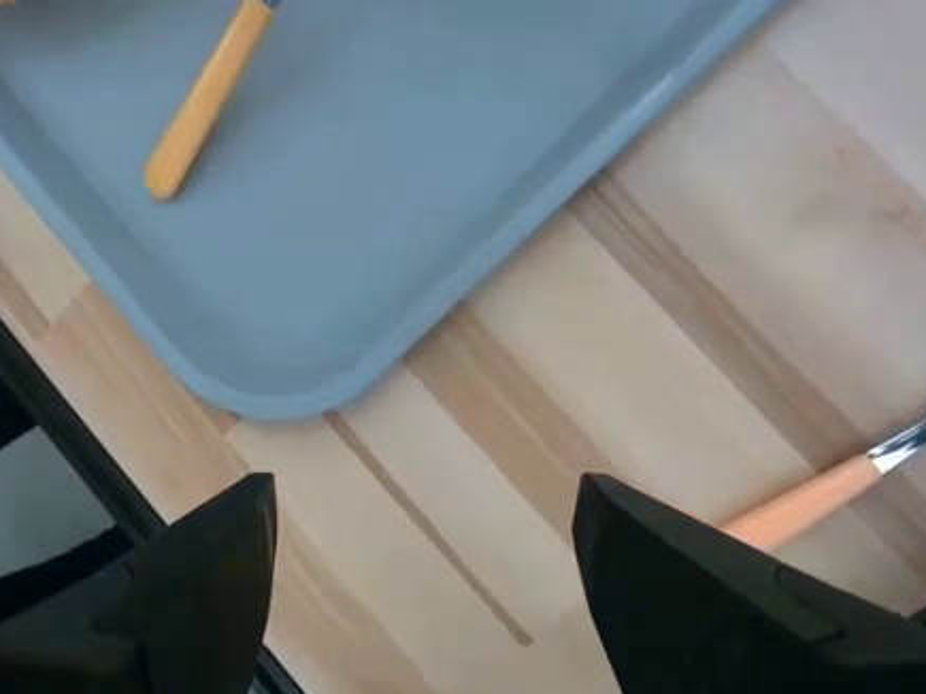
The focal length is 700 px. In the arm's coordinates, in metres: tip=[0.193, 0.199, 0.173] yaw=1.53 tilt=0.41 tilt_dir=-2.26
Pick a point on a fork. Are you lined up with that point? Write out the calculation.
Fork: pixel (897, 452)
Going straight down, the gripper lands at: (539, 383)
Offset right in the picture ~ 0.127 m
Offset up in the picture ~ -0.021 m
Picture right, in the arm's axes = (cos(yaw), sin(yaw)) = (cos(1.53), sin(1.53)) = (0.041, 0.999)
Picture up, in the arm's axes = (-sin(yaw), cos(yaw)) = (-0.999, 0.041)
Move = offset right * picture right + offset up * picture up = 0.127 * (0.041, 0.999) + (-0.021) * (-0.999, 0.041) = (0.026, 0.126) m
Goal = tip + move = (0.193, 0.199) + (0.026, 0.126) = (0.219, 0.325) m
Length of the move = sqrt(0.026**2 + 0.126**2) = 0.129 m
Lined up (within 0.02 m)? 0.129 >= 0.02, so no
